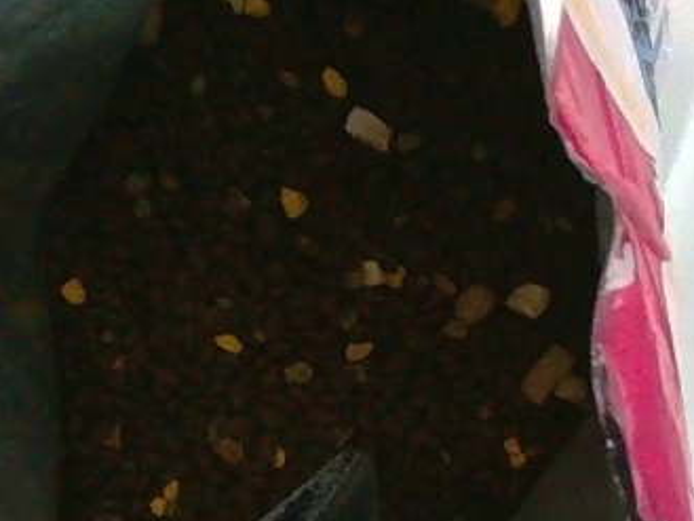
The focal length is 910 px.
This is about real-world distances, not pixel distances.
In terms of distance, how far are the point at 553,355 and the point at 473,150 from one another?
2.93 inches

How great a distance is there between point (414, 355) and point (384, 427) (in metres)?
0.03

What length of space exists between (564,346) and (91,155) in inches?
6.22

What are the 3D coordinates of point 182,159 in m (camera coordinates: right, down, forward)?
(-0.045, -0.028, 0.274)

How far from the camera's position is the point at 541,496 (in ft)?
0.97

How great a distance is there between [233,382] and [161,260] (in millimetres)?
41

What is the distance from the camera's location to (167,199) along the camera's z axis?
27.6cm

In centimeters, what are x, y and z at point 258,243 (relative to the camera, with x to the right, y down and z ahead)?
(-2.5, -0.4, 27.6)

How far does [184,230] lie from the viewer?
0.906 feet

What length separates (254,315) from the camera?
0.910ft

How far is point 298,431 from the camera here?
28.1cm

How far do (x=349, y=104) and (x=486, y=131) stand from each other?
4.3 centimetres

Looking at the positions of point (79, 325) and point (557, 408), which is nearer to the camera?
point (79, 325)

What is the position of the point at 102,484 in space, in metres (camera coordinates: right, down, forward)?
(-0.072, 0.067, 0.281)

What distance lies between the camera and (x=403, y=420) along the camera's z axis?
0.29 metres

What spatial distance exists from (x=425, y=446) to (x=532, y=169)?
0.10 meters

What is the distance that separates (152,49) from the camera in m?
0.27

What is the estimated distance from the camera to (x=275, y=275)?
0.909 ft

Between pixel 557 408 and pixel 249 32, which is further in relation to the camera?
pixel 557 408

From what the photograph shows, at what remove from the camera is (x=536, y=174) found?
0.29 metres
